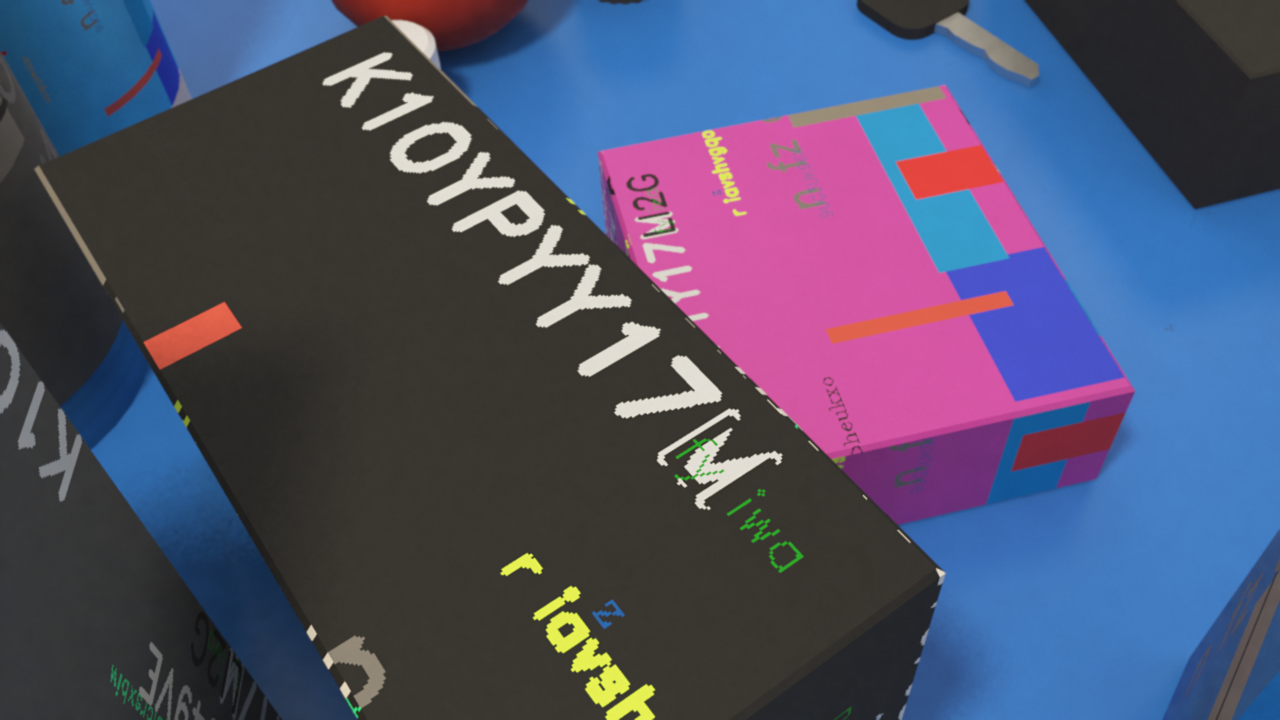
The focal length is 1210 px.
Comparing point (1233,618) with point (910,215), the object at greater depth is point (910,215).
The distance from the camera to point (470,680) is 12.9 cm.
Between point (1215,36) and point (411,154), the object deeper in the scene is point (1215,36).
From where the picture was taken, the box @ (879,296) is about 22.3 cm away.
